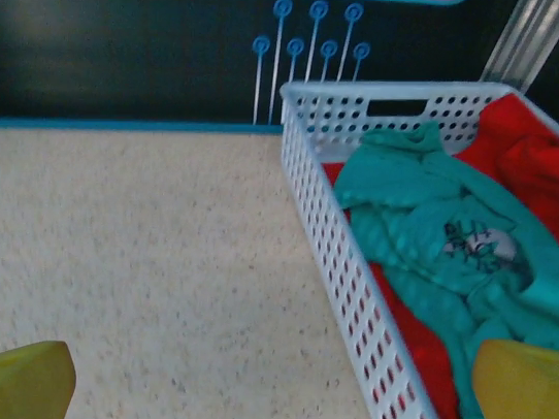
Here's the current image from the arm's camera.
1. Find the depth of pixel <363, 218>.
The camera is 13.1 inches from pixel <363, 218>.
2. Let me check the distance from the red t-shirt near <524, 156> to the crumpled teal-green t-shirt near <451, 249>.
That's roughly 5.2 inches.
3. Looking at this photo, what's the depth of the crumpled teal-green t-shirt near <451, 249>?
Maybe 11.7 inches.
